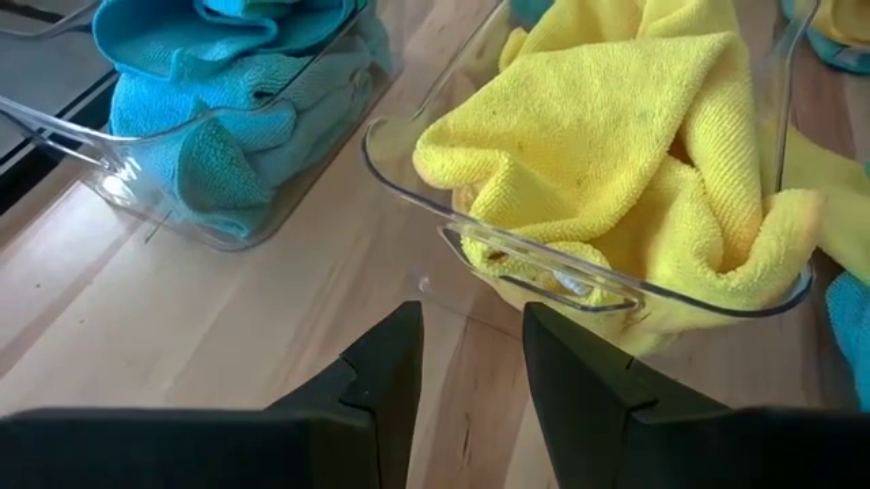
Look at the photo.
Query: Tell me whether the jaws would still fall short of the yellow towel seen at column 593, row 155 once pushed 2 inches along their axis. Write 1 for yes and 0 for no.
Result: 1
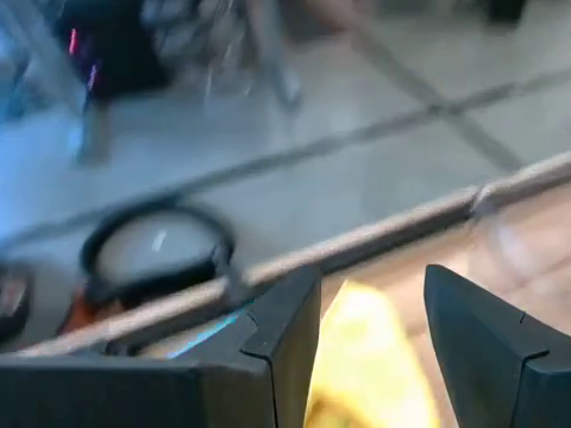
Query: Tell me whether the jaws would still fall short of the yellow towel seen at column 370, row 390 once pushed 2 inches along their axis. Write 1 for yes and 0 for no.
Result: 1
